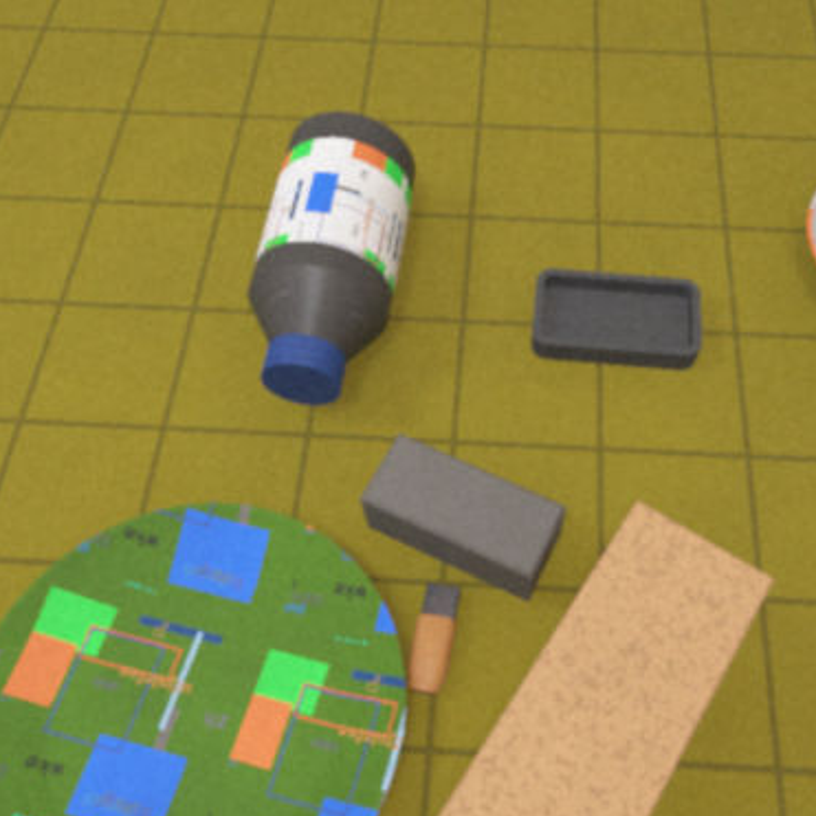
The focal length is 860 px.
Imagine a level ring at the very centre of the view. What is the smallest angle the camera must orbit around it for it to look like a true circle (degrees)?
30
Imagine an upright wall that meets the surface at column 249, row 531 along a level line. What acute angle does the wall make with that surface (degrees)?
64
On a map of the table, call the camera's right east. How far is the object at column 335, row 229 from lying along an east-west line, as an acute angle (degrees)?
82
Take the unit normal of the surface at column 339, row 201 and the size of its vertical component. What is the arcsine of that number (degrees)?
76
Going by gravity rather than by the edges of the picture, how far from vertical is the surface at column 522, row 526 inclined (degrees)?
90
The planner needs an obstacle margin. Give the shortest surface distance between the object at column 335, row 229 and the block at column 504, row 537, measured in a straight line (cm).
3
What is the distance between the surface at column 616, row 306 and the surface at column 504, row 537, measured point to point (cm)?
13
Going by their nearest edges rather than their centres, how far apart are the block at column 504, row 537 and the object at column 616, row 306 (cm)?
7
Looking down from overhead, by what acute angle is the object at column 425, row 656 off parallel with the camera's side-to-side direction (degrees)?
78
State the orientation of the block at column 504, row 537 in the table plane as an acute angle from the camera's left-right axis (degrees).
28
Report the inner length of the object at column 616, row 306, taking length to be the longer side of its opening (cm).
6
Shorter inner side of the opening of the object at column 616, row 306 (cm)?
3
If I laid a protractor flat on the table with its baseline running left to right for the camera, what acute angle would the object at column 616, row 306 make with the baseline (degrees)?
8
